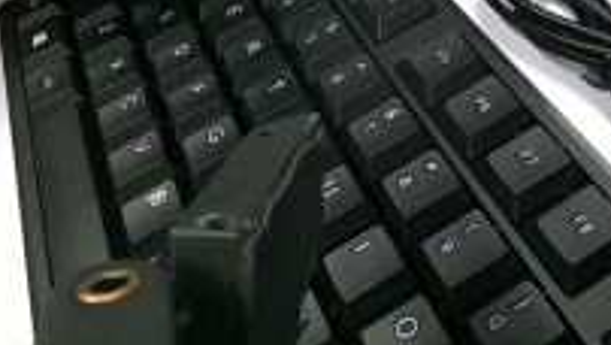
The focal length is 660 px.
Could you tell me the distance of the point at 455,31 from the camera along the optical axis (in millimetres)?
164

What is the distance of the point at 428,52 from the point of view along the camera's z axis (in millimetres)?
163

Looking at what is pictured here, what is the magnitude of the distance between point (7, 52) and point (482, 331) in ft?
0.614

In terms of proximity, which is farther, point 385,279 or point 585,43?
point 585,43

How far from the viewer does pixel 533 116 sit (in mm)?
144

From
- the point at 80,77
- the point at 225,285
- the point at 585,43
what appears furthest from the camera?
the point at 80,77

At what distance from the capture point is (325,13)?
18.6 centimetres

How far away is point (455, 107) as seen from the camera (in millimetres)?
150

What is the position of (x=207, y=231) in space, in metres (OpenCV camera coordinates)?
(-0.009, 0.006, 0.070)

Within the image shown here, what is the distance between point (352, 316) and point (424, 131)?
46 millimetres

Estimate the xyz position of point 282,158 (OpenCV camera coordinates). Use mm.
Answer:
(-2, -2, 84)

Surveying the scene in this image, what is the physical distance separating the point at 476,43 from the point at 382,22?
0.027m

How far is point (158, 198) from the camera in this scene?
0.171 meters

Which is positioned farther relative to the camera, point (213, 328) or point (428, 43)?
point (428, 43)

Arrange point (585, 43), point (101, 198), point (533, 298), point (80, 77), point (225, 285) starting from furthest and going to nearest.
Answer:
point (80, 77)
point (101, 198)
point (585, 43)
point (533, 298)
point (225, 285)

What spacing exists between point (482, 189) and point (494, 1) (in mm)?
72

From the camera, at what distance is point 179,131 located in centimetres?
18.1

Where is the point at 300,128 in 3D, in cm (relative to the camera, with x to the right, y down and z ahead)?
(0.0, -0.6, 9.3)

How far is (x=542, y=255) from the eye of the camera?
12.6 cm

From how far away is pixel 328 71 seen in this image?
17.4 centimetres

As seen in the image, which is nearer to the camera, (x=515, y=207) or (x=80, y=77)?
(x=515, y=207)

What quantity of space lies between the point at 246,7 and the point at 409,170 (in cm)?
8.4
